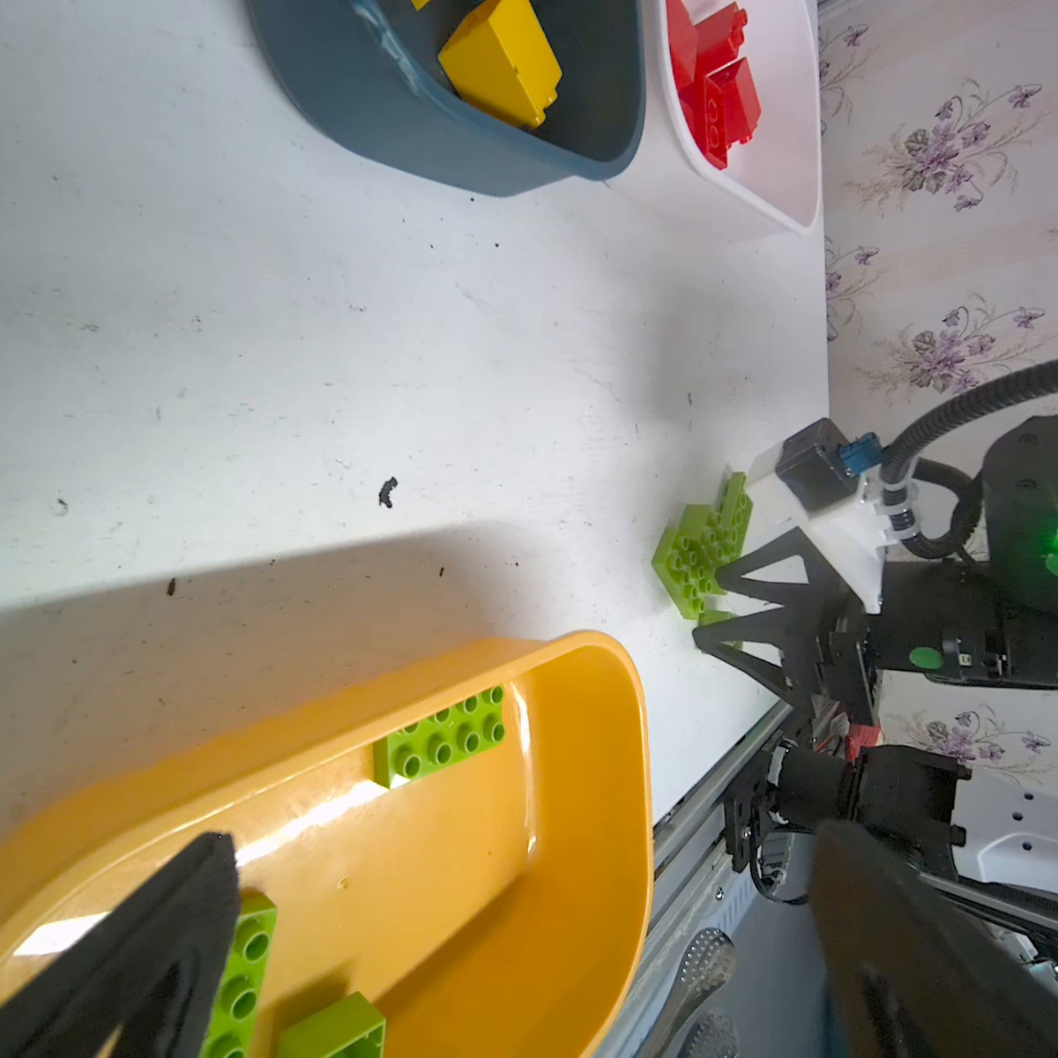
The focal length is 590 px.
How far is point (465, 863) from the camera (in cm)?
27.5
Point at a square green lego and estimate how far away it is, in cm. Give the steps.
Location: (463, 733)
Edges: (373, 769), (502, 713)
Size in the image = √((502 - 373)² + (769 - 713)²) = 141 px
True size ≈ 6.1 cm
Distance from the camera = focal length × true size / size in the image = 590 × 6.1 / 141 = 25.5 cm
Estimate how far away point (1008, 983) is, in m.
0.063
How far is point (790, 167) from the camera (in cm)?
45.8
